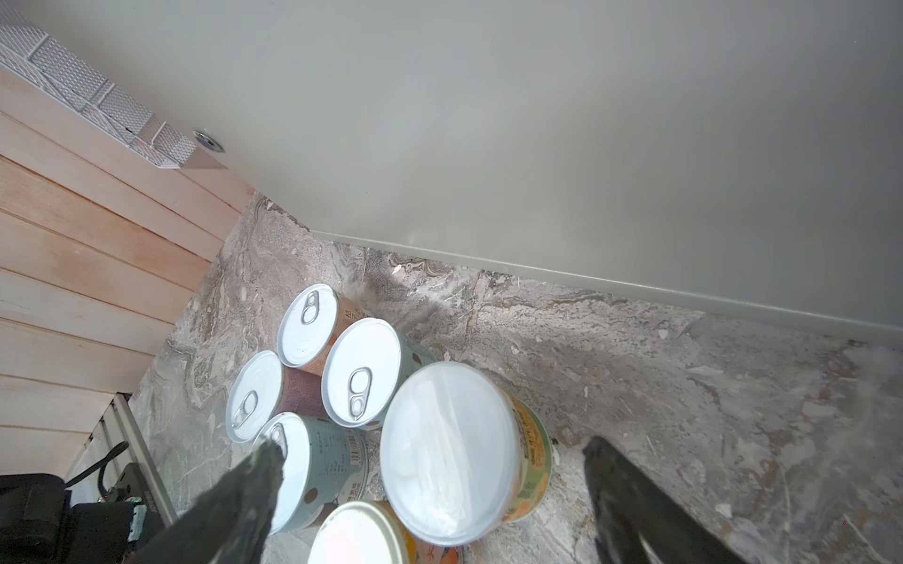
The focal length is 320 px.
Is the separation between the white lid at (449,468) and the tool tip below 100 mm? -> yes
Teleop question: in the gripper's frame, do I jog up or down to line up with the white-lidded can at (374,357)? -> down
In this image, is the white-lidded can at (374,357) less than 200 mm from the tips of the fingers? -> yes
